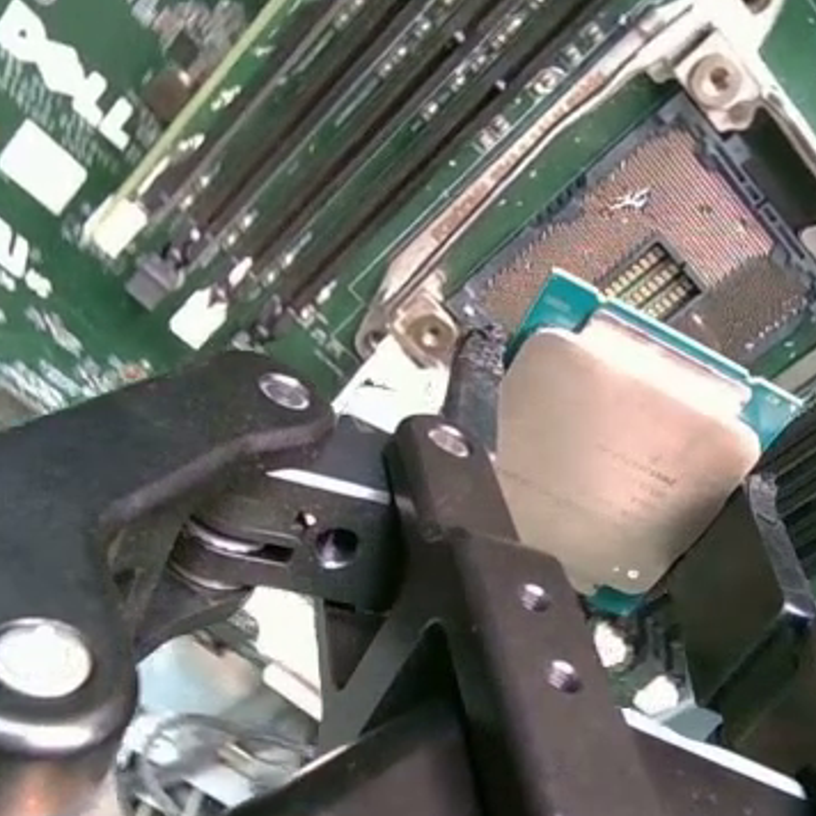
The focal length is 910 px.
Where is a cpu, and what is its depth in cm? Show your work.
Location: (642, 432)
Endpoints: (500, 386), (719, 511)
Size in the image = √((719 - 500)² + (511 - 386)²) = 252 px
Physical size ≈ 4.3 cm
Distance = focal length · physical size / size in the image = 910 · 4.3 / 252 = 15.5 cm
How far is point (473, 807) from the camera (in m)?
0.070
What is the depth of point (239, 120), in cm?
15.9
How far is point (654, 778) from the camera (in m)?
0.082
